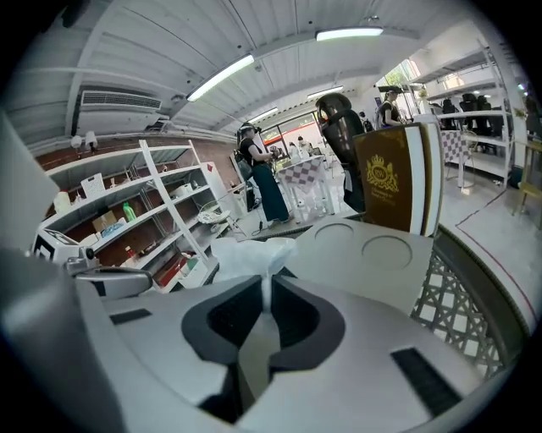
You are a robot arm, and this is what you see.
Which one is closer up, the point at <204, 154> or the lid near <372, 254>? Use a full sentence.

Comparing the point at <204, 154> with the lid near <372, 254>, the nearer to the camera is the lid near <372, 254>.

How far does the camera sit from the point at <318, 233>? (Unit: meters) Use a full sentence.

The range from the camera to the point at <318, 233> is 0.27 metres.

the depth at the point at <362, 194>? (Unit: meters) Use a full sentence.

In camera coordinates, the point at <362, 194> has a depth of 0.76 metres.

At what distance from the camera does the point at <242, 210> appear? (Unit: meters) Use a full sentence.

The image puts the point at <242, 210> at a depth of 3.29 metres.

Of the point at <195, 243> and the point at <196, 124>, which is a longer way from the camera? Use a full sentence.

For the point at <195, 243> versus the point at <196, 124>, the deeper object is the point at <196, 124>.

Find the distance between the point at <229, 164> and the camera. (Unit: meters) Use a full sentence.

The camera depth at the point at <229, 164> is 4.33 metres.

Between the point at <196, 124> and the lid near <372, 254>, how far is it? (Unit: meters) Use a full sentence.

The estimated distance from the point at <196, 124> to the lid near <372, 254> is 4.43 metres.

